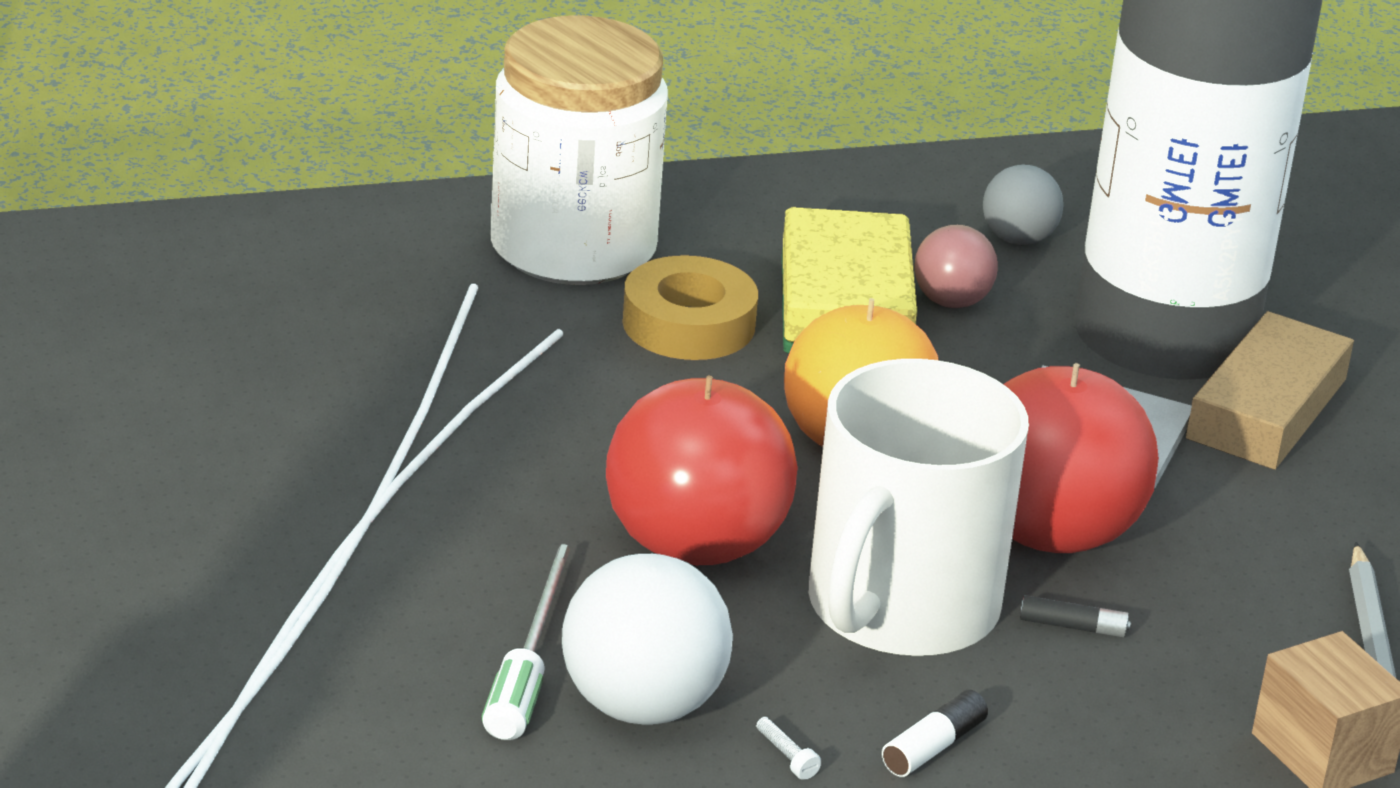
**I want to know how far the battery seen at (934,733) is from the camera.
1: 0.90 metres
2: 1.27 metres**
2

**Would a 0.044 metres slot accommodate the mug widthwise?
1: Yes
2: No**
2

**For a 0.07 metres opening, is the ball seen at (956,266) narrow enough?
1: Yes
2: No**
1

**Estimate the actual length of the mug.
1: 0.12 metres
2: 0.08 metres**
1

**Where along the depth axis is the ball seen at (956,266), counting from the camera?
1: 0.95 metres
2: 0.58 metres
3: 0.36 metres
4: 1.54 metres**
4

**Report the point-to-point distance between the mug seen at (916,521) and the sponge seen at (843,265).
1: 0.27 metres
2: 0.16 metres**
1

